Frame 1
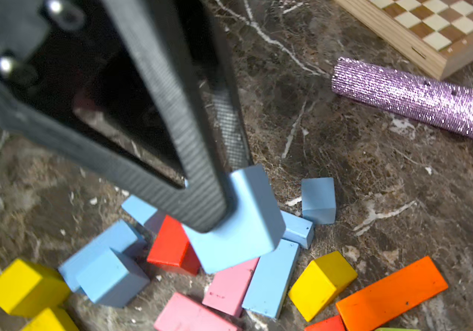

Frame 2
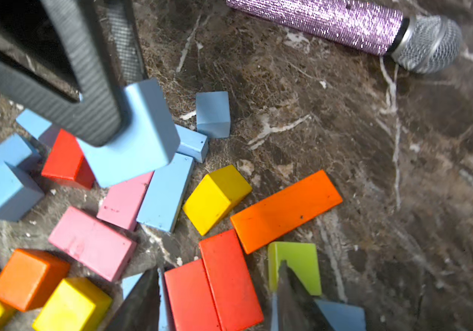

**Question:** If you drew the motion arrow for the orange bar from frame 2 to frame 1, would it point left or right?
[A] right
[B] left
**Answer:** A

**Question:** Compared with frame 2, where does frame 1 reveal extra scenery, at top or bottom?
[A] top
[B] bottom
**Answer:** A

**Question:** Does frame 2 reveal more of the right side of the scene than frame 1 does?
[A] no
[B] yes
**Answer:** B

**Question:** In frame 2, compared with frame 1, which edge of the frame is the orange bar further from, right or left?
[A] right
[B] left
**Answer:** A

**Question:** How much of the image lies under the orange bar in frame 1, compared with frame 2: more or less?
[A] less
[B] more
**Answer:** A

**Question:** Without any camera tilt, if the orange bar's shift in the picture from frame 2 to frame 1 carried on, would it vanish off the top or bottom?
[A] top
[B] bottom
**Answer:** B

